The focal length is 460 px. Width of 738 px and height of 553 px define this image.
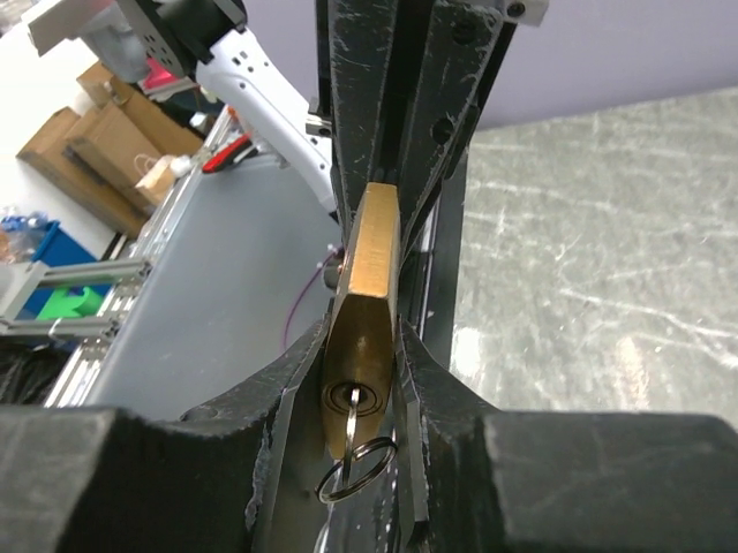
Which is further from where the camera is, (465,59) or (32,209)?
(32,209)

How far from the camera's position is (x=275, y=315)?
2.059 feet

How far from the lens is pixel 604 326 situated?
1.527 ft

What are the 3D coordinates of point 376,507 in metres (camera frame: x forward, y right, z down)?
(0.437, -0.001, 0.226)

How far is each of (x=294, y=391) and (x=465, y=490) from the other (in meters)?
0.05

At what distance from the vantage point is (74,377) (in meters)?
0.71

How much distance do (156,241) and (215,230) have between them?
0.14 metres

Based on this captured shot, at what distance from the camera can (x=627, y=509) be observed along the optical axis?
0.097ft

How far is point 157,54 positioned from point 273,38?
29.5 cm

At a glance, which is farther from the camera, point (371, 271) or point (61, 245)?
point (61, 245)

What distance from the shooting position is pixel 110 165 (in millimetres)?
2125

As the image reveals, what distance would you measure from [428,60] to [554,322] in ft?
1.31

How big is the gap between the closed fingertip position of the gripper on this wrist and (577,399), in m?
0.36

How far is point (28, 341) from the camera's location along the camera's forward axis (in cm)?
80.2

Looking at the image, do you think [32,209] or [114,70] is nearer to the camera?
[114,70]

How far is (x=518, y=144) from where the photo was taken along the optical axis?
66.7 centimetres

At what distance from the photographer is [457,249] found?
594mm

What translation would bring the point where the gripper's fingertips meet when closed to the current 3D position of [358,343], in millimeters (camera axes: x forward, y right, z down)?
(-34, 0, -1)

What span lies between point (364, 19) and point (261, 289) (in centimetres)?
56.3

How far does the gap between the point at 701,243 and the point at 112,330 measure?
2.687 feet

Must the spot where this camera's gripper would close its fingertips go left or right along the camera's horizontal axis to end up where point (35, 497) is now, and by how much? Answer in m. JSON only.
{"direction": "left", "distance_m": 0.018}

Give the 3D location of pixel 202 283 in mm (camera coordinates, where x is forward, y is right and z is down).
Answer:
(724, -280, 16)

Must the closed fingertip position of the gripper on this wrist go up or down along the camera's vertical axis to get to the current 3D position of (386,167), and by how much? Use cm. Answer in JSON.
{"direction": "up", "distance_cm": 5.9}

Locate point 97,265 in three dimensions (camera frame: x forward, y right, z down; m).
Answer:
(0.832, -0.518, -0.016)

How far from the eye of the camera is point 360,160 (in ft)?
0.55

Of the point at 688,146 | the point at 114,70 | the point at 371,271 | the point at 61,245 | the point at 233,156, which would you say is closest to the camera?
the point at 371,271

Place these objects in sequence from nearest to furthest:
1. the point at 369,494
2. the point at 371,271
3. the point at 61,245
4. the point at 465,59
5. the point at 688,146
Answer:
1. the point at 371,271
2. the point at 465,59
3. the point at 369,494
4. the point at 688,146
5. the point at 61,245
